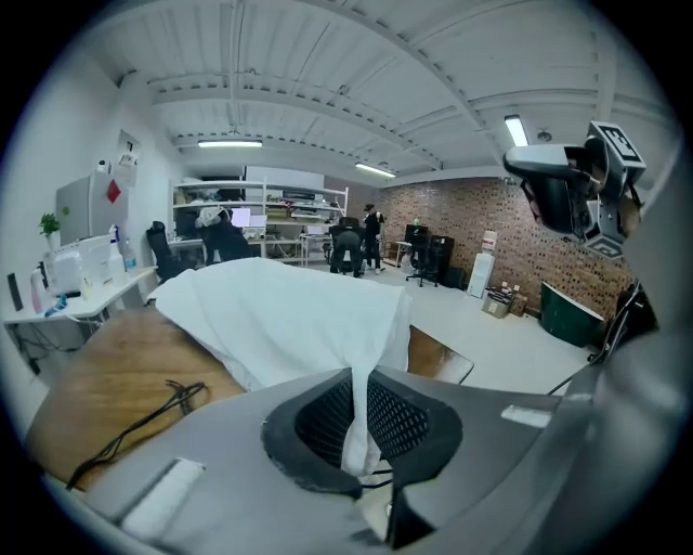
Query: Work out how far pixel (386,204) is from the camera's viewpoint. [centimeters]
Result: From where the picture was taken, pixel (386,204) is about 497.7 cm away.
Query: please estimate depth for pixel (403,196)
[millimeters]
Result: From the viewpoint of this photo, pixel (403,196) is 4348 mm away.
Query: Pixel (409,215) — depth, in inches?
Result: The range from the camera to pixel (409,215) is 167.9 in.
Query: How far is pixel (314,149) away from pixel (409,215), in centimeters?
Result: The real-world distance between pixel (314,149) and pixel (409,215) is approximately 299.6 cm.
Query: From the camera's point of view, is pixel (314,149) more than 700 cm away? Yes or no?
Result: no
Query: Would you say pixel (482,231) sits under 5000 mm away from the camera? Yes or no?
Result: yes
